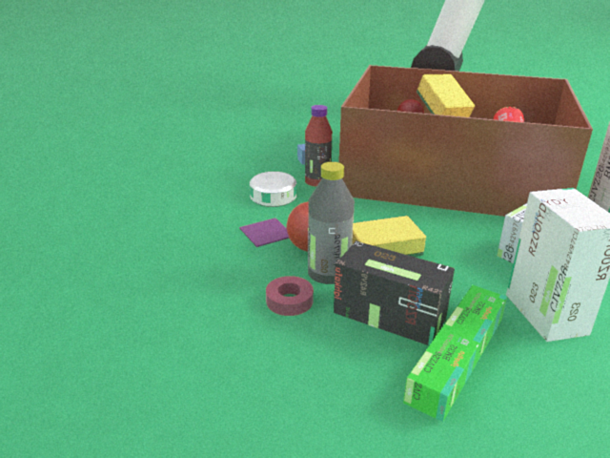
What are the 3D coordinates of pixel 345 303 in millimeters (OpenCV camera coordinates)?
(53, 97, 725)

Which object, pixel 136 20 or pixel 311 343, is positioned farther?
pixel 136 20

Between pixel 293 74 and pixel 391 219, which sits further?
pixel 293 74

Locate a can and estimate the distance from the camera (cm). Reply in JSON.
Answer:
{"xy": [273, 189], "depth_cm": 98.5}

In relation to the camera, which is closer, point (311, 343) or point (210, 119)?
point (311, 343)

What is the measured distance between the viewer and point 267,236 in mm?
908

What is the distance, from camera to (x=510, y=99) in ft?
3.82

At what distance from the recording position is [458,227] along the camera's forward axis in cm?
94.3

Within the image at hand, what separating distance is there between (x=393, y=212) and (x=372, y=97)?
0.36m

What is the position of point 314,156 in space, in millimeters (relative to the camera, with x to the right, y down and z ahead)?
(17, -136, 1045)

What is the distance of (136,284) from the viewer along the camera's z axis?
0.80 meters

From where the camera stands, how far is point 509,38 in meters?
2.28

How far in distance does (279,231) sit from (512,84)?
1.970 feet

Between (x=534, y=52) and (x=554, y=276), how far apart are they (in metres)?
1.66

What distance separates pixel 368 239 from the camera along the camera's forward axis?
0.84 metres

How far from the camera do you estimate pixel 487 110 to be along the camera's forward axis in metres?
1.19

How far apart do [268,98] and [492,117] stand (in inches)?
24.98

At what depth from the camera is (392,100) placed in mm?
1229
